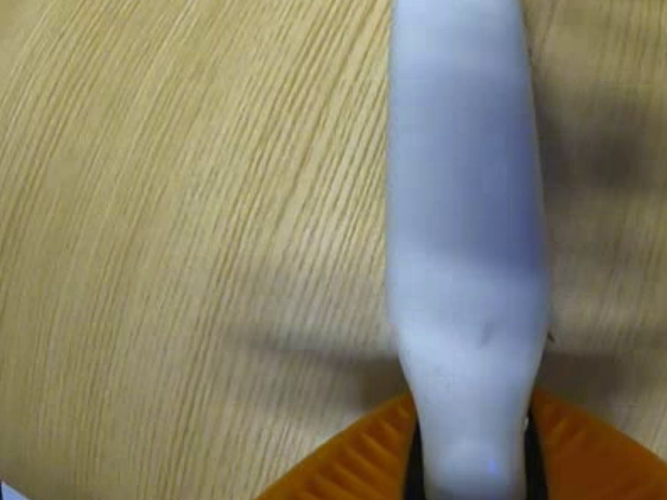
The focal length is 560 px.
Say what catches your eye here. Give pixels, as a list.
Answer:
- small broom [468, 181]

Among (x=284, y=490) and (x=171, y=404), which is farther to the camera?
(x=171, y=404)

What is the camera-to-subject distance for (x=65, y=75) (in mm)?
218

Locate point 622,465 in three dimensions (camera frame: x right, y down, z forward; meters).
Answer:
(0.056, 0.055, 0.094)

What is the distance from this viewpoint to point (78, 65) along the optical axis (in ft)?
0.709

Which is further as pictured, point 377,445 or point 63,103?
point 63,103

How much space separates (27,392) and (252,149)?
17.1 centimetres

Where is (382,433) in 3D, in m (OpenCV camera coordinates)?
(0.009, 0.050, 0.122)

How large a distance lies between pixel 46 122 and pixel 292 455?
0.618 ft

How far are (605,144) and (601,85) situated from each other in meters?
0.025

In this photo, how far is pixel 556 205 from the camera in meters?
0.165

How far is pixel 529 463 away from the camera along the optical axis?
104 millimetres

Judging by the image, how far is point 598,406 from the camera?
159 mm

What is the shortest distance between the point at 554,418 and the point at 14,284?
0.227 metres

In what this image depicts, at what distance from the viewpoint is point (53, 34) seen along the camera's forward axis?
0.221 m

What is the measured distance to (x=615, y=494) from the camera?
0.282 ft

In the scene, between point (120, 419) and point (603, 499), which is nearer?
point (603, 499)

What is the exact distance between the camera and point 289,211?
0.189 m
